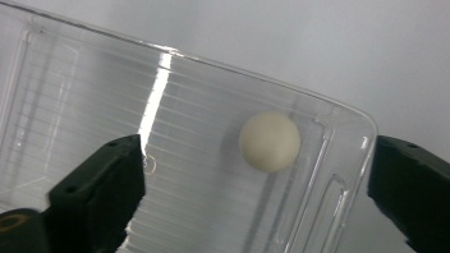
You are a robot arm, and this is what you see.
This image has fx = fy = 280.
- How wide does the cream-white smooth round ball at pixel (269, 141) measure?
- The cream-white smooth round ball at pixel (269, 141): about 0.039 metres.
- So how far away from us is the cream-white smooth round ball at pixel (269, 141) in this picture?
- That's 0.174 metres.
